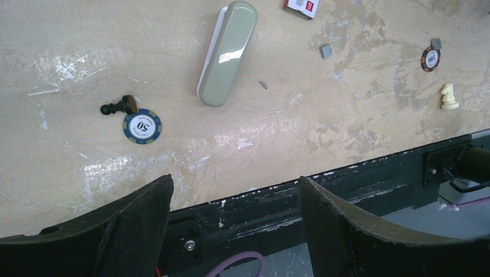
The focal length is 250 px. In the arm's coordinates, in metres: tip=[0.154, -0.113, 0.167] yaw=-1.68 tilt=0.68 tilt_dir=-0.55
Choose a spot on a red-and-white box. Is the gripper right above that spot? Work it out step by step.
Red-and-white box: at (303, 12)
Where the gripper would land: (196, 131)
Offset right in the picture ~ 0.128 m
Offset up in the picture ~ 0.138 m
Picture right, in the arm's axes = (cos(yaw), sin(yaw)) = (cos(-1.68), sin(-1.68)) = (-0.109, -0.994)
Picture up, in the arm's axes = (-sin(yaw), cos(yaw)) = (0.994, -0.109)
Move = offset right * picture right + offset up * picture up = 0.128 * (-0.109, -0.994) + 0.138 * (0.994, -0.109) = (0.123, -0.142) m
Goal = tip + move = (0.154, -0.113) + (0.123, -0.142) = (0.277, -0.255) m
Distance to move = sqrt(0.123**2 + (-0.142)**2) = 0.188 m
Lined up (within 0.02 m)? 0.188 >= 0.02, so no
